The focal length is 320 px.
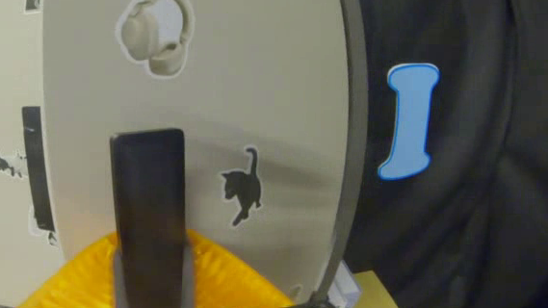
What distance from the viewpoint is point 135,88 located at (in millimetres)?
136

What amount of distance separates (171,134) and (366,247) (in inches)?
29.36

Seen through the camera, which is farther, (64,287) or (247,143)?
(247,143)

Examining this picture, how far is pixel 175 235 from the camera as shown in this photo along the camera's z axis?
0.127 m

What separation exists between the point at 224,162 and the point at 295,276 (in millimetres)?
118

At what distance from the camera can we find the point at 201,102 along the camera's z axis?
15.8 centimetres

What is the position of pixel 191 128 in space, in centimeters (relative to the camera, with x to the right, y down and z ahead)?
(-4.3, -1.5, 15.8)

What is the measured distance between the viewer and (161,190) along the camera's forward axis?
0.123 meters

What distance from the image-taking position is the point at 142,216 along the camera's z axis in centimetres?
11.9

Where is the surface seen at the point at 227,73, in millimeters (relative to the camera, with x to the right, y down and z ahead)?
(-24, -50, 163)

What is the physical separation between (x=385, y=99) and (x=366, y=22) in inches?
7.11

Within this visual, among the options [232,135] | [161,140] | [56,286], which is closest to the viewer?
[56,286]

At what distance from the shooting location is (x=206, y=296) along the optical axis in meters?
0.098

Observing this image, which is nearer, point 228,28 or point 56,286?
point 56,286

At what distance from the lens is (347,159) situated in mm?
211

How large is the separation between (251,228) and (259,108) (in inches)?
3.33

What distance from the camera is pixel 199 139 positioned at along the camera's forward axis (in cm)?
16.1

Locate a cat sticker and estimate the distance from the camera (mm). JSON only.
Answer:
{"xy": [244, 185], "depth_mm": 183}
